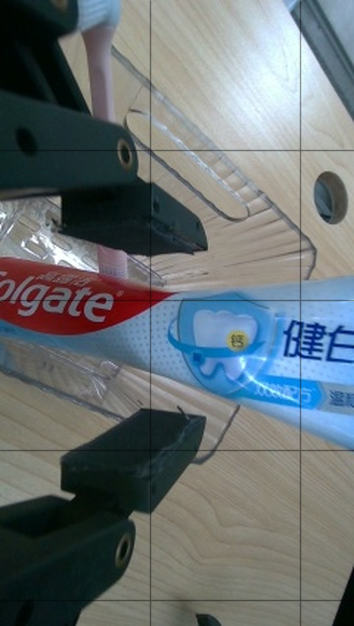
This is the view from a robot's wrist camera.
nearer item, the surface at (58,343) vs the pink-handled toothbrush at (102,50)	The pink-handled toothbrush at (102,50).
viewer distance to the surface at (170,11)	22 centimeters.
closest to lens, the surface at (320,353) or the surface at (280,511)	The surface at (320,353).
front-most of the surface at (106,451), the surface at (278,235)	The surface at (106,451).
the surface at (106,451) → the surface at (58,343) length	4 centimeters.
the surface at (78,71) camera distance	19 centimeters.
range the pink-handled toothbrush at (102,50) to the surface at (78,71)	14 centimeters.
